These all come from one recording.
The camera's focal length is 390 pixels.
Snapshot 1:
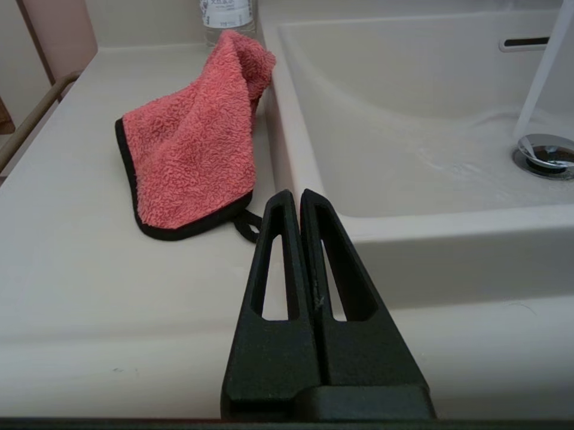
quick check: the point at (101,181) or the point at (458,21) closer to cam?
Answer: point at (101,181)
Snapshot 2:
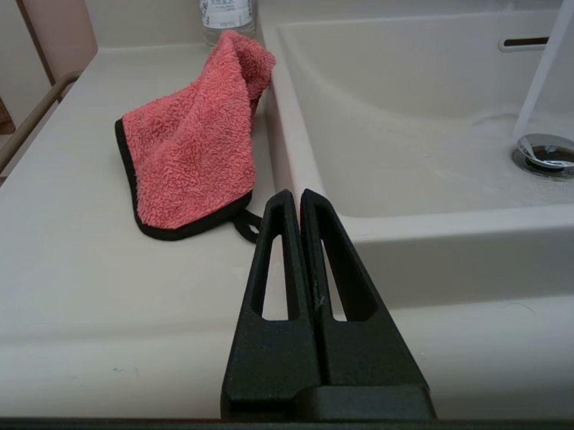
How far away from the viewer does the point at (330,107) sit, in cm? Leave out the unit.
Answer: 46.2
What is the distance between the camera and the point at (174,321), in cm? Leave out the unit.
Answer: 20.6
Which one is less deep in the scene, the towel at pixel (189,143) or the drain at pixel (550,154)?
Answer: towel
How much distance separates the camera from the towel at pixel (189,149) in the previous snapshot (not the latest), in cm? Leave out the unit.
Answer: 24.7
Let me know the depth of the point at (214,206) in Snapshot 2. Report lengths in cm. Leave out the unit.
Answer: 25.4
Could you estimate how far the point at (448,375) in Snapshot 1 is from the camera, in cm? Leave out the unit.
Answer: 19.5
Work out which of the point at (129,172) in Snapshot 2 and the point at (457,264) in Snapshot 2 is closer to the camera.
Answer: point at (457,264) in Snapshot 2
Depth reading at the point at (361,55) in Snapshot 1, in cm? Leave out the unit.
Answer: 46.4
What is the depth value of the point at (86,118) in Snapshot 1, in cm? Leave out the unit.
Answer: 38.1
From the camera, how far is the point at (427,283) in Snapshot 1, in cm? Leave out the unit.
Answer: 19.7
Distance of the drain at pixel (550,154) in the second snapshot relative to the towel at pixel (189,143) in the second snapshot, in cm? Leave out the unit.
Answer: 38.3
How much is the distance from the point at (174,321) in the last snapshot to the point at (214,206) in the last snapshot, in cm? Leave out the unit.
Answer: 8.0
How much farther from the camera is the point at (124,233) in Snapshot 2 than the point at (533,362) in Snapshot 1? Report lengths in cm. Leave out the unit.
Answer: 5.8
